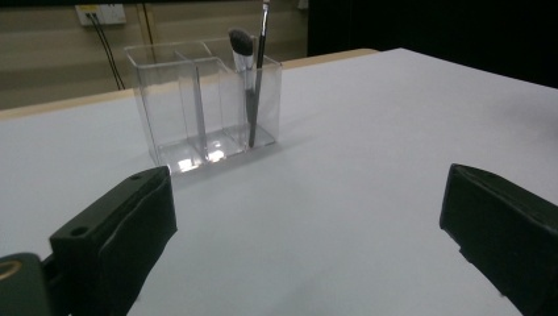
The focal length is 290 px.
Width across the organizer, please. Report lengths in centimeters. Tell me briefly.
About 12.7 cm, judging by the image.
